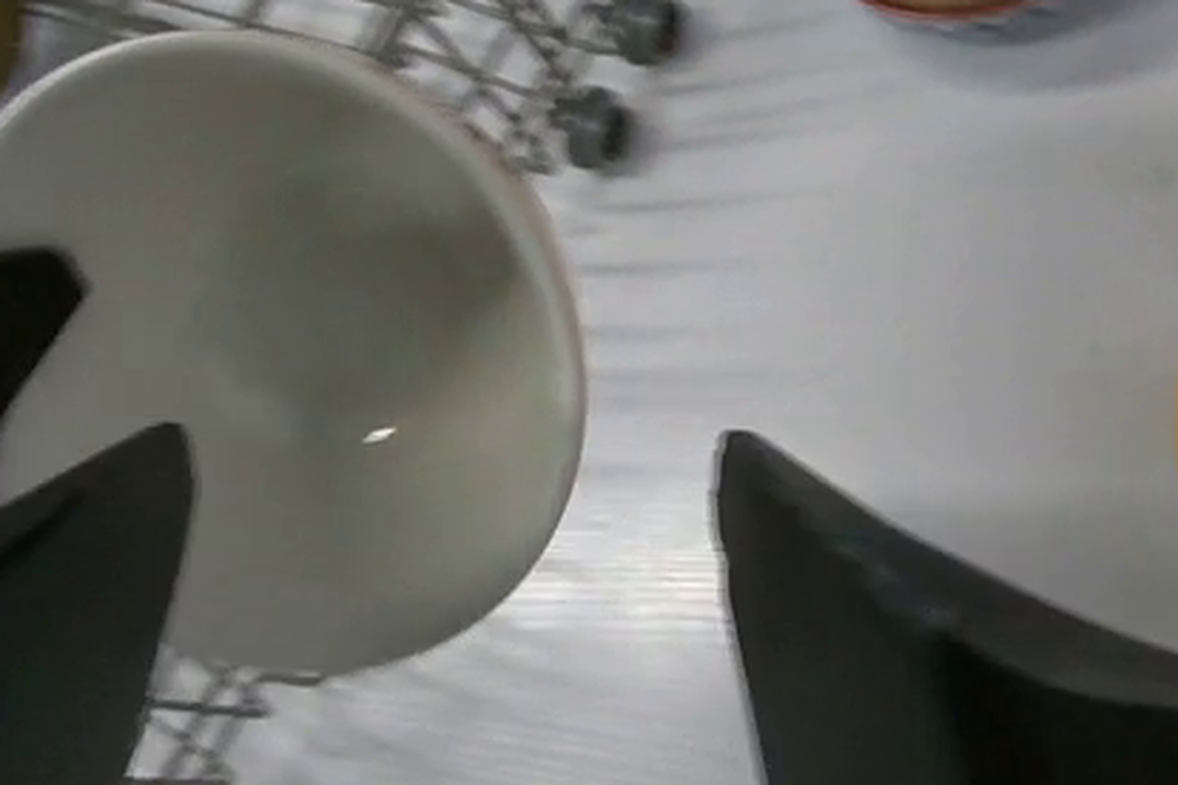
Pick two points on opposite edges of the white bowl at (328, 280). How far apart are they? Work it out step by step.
Actual span ≈ 11.4 cm
Edges: (218, 35), (326, 668)
Span in the image = √((326 - 218)² + (668 - 35)²) = 642 px
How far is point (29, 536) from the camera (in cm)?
10.2
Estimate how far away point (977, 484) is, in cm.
37.5
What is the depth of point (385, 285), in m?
0.22
